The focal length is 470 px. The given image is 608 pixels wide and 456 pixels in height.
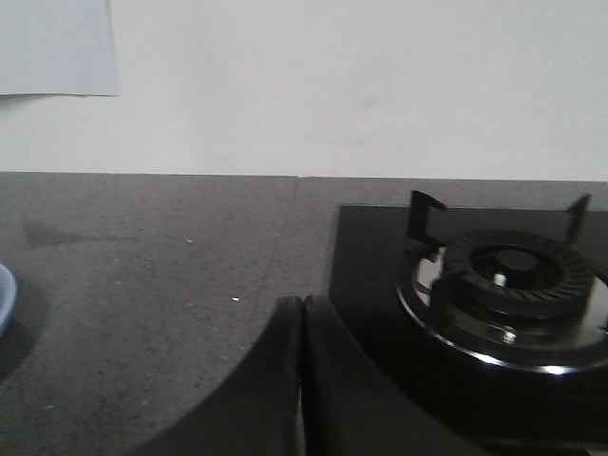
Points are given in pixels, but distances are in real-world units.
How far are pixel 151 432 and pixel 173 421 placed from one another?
1.4 centimetres

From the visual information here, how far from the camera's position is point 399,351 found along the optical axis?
33.9 centimetres

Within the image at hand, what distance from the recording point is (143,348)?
1.156 feet

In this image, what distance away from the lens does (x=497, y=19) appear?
0.544m

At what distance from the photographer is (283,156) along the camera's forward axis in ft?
2.124

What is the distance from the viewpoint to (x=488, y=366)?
32.5 centimetres

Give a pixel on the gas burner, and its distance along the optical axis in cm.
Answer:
(513, 276), 37.7 cm

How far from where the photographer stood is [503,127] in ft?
1.944

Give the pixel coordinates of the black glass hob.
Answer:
(381, 284)

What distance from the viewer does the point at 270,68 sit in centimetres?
59.9

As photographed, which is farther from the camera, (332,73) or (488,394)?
(332,73)

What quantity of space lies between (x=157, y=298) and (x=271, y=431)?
369mm

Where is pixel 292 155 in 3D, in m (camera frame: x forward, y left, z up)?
(0.645, 0.025, 0.077)

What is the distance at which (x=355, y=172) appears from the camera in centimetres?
64.3

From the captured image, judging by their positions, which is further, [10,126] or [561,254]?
[10,126]

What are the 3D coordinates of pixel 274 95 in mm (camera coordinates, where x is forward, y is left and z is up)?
(613, 47, 150)

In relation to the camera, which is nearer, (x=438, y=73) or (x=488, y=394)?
(x=488, y=394)

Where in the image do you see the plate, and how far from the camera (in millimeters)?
(5, 294), 377 millimeters

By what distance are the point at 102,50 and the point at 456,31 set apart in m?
0.441

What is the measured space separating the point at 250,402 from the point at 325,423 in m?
0.012
